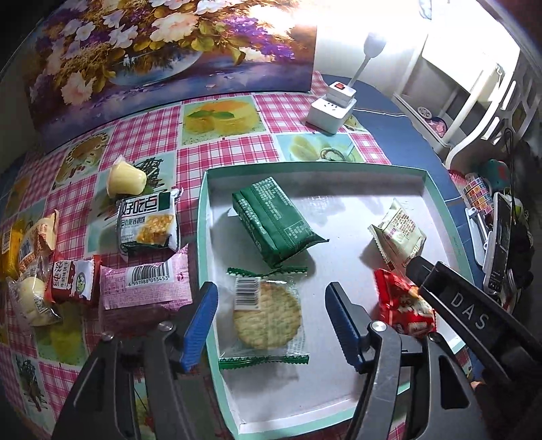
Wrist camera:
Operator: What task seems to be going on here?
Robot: Sorting packaged snacks with a tray
Operator: Work out how far the round cracker @ <267, 315> is from the camera's viewpoint. Roughly is fine.
Robot: Approx. 14 centimeters.
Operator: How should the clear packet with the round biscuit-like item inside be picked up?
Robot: Gently, to avoid crushing it
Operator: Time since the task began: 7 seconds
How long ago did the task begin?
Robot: The task began 7 seconds ago.
Operator: If I'm looking through this camera, how far away is the spot at <154, 88>? Roughly is fine.
Robot: Approx. 24 centimeters.
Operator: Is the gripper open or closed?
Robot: Open
